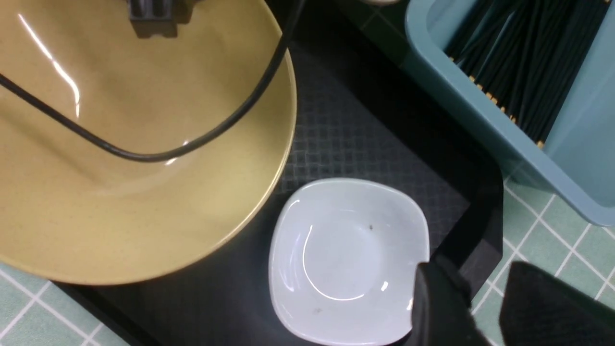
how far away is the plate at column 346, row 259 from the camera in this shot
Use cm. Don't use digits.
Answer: Thirty-six centimetres.
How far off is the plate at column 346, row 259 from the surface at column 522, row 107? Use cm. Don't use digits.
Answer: Twenty-one centimetres.
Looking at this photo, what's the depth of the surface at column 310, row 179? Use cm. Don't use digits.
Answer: Thirty-seven centimetres.
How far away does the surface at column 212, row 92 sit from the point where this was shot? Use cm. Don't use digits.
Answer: Thirty-three centimetres.
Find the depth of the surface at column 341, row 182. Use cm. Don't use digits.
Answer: Thirty-four centimetres.
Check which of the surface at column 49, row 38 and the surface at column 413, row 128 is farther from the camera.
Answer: The surface at column 413, row 128.
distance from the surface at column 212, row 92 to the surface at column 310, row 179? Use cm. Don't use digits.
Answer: Eleven centimetres.
